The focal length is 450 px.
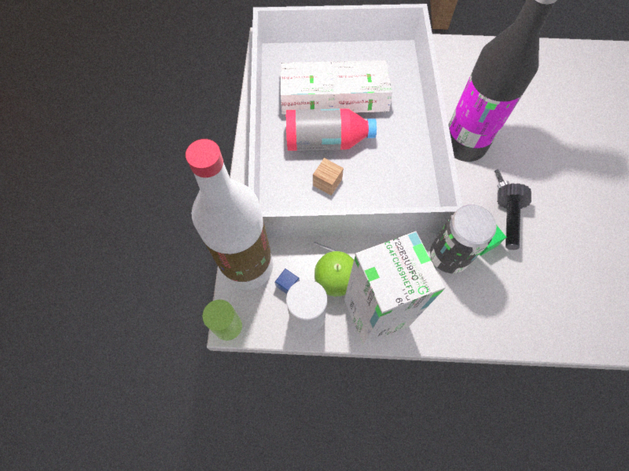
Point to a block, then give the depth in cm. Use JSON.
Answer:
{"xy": [286, 280], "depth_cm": 64.4}

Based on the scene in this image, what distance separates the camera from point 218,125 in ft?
6.280

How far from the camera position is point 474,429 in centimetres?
145.7

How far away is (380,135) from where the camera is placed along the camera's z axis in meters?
0.767

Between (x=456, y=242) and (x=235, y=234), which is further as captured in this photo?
(x=456, y=242)

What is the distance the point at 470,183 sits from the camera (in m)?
0.735

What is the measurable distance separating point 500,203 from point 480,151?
90mm

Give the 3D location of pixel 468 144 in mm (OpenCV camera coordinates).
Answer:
(240, -142, 711)

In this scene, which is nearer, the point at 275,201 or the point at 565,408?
the point at 275,201

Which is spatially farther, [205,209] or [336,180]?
[336,180]

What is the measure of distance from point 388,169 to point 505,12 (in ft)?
6.228

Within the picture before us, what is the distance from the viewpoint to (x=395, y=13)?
79.5 cm

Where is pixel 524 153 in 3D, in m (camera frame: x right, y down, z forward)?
(0.350, -0.137, 0.758)

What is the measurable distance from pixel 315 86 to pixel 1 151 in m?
1.706

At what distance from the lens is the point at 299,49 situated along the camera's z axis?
2.759ft

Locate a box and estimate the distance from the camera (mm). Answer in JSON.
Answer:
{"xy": [391, 286], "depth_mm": 468}

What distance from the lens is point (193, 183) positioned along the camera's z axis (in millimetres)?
1806

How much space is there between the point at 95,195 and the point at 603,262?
1708 millimetres

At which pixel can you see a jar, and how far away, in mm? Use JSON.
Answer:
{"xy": [462, 238], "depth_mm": 571}

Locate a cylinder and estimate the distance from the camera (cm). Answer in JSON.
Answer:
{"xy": [307, 306], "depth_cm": 56.4}

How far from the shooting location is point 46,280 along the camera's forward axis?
1.647m
